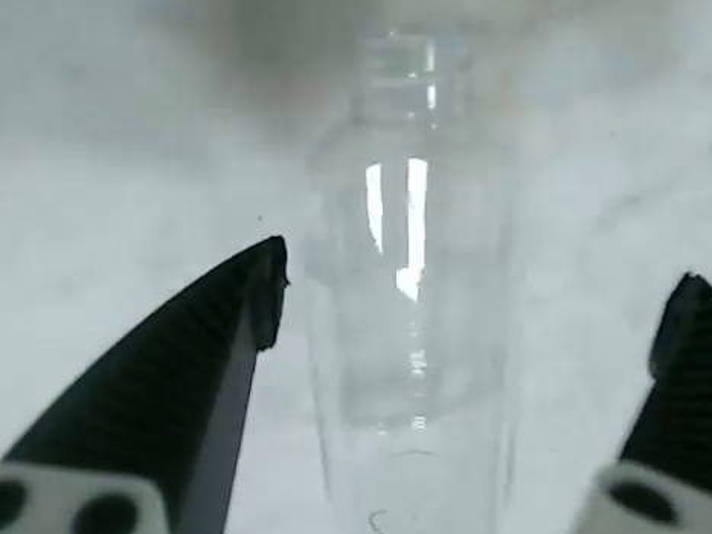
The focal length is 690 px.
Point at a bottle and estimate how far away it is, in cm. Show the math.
Location: (409, 321)
Endpoints: (321, 292), (505, 289)
Size in the image = √((505 − 321)² + (292 − 289)²) = 184 px
Physical size ≈ 4.4 cm
Depth = focal length × physical size ÷ size in the image = 690 × 4.4 ÷ 184 = 16.5 cm
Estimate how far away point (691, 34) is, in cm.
13.9
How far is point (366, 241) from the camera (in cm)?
15.8
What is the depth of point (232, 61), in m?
0.144
